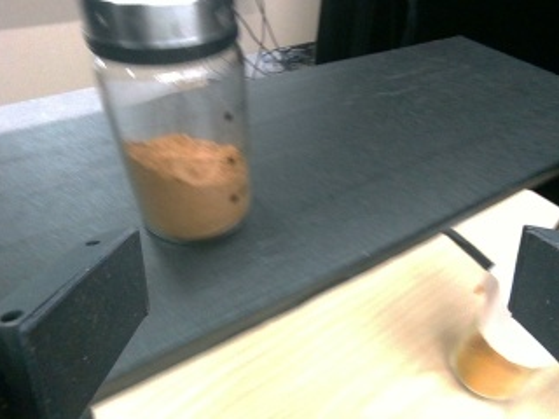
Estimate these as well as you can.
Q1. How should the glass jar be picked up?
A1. Grip it gently but firmly around its sides and keep it upright, as glass can break.

Q2. I'd like the distance from the camera to the spot at (495, 350).
A2. 28.5 cm.

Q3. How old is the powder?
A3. Can't tell from the photo.

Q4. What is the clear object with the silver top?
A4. It is a glass jar partly filled with an orange-brown powder.

Q5. Judging from the image, how far is the spot at (495, 350) from the spot at pixel (343, 35)?
A5. 108.5 cm.

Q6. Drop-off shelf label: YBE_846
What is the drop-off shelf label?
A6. The drop-off shelf label is YBE_846.

